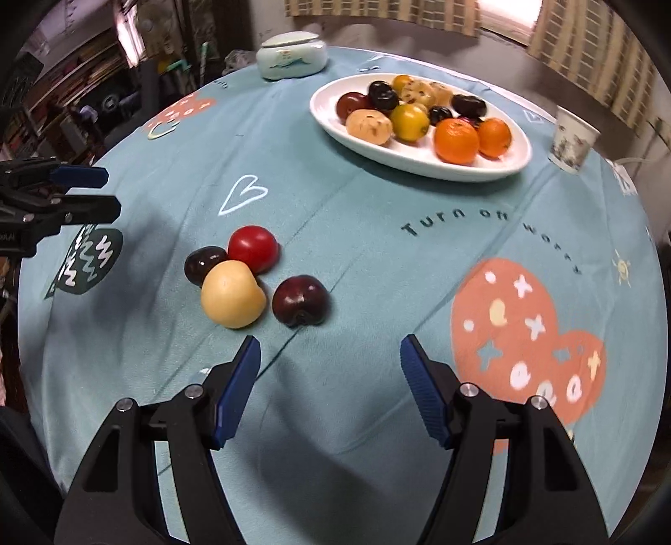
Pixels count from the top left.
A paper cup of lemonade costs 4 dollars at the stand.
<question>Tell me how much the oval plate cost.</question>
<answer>Can't tell from the photo.</answer>
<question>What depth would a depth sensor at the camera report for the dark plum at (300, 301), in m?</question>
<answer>0.135</answer>
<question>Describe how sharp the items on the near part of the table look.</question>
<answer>They look reasonably sharp and clear.</answer>
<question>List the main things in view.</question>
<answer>Robot grippers, table with blue cloth, plate, fruit, cookies, lidded jar, cup, curtains</answer>
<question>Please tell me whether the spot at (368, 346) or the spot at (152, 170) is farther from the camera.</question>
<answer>spot at (152, 170)</answer>
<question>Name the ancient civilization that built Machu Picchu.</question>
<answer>The Inca</answer>
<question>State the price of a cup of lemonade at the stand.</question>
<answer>A cup of lemonade costs 4 dollars.</answer>
